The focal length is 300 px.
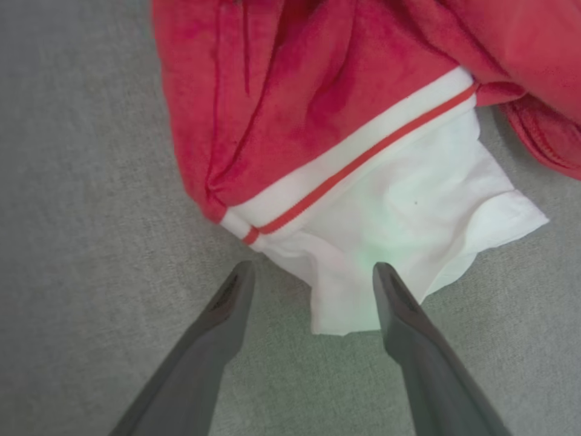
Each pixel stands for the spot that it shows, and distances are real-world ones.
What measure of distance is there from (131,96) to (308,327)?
0.121 meters

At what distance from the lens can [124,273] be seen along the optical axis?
122mm

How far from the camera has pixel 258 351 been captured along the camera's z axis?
132 mm

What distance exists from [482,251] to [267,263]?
11.4cm

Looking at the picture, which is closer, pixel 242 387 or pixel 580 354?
pixel 242 387

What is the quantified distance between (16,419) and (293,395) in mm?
111

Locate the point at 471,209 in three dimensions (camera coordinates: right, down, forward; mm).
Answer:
(84, -4, 133)

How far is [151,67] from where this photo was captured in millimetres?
119

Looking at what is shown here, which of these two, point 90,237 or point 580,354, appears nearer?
point 90,237

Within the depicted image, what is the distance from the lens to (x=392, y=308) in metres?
0.082

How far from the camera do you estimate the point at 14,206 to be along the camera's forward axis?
0.115 m

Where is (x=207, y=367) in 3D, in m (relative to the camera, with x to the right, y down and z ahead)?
(-0.020, 0.037, 0.073)

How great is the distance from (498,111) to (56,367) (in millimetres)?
240

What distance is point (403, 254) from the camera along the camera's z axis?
129mm

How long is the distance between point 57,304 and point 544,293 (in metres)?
0.250

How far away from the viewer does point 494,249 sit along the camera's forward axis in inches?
6.08

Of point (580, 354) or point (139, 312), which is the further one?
point (580, 354)

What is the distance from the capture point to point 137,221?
122 mm

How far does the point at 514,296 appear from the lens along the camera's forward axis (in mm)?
161

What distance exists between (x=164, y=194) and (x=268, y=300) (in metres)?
0.062

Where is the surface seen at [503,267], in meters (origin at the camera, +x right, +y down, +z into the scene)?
(0.118, 0.028, 0.157)
